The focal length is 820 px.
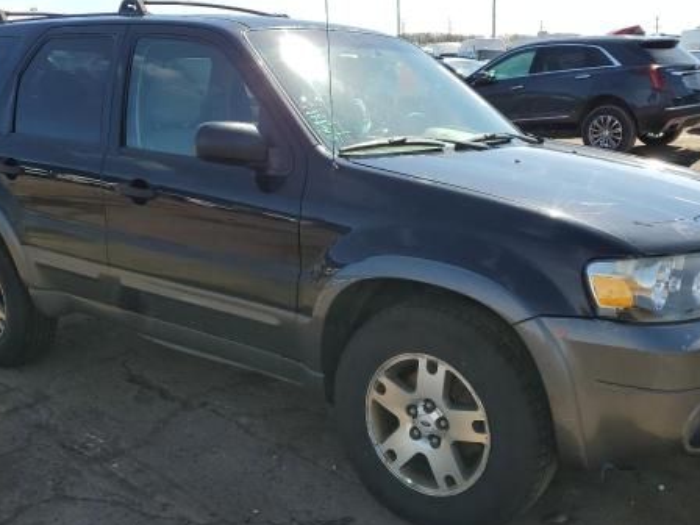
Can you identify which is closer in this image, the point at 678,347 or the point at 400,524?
the point at 678,347

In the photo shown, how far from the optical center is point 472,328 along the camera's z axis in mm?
2728

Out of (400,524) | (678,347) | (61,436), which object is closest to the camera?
(678,347)

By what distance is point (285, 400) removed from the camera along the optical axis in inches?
163

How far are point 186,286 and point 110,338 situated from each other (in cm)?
177

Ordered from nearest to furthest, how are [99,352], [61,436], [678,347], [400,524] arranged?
[678,347]
[400,524]
[61,436]
[99,352]

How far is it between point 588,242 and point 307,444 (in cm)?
171

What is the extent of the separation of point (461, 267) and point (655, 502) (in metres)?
1.32

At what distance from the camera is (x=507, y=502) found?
2.76 metres

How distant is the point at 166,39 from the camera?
3.70 m

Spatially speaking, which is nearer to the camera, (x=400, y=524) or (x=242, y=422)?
(x=400, y=524)

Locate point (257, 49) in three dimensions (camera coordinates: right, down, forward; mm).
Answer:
(-385, -883, 3417)

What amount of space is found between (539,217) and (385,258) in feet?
1.77

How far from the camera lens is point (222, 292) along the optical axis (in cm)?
338

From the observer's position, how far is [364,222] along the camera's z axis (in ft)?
9.60

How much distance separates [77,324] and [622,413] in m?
3.82

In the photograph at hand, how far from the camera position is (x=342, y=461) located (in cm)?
354

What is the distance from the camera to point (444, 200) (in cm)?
280

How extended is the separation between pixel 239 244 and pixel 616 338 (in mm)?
1501

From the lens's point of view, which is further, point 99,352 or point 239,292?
point 99,352

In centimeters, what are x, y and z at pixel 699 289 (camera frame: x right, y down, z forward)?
(111, 9, 261)

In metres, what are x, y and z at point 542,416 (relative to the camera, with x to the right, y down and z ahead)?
(0.63, 0.50, 2.69)

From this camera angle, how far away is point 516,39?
1665 inches
